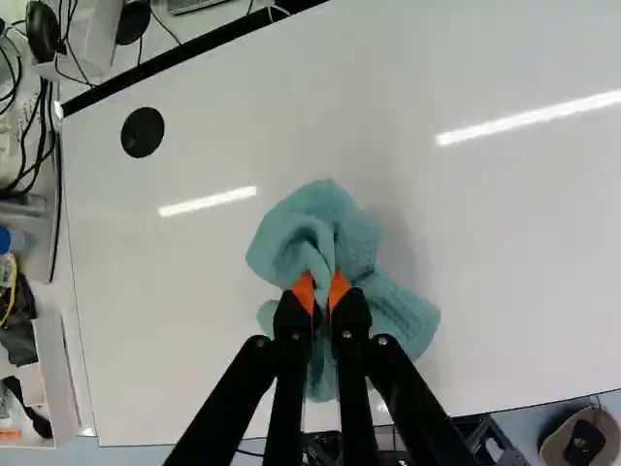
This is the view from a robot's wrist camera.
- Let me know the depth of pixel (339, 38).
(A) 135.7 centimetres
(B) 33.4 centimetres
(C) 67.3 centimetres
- (B)
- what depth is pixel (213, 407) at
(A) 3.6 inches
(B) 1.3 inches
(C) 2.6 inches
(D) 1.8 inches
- (A)
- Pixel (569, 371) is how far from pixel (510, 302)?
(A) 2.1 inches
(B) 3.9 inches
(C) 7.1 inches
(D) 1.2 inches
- (B)
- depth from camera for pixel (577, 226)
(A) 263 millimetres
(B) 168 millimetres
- (A)
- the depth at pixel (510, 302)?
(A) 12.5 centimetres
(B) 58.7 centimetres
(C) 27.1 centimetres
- (C)
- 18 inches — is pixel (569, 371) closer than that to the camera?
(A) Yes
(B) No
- (A)
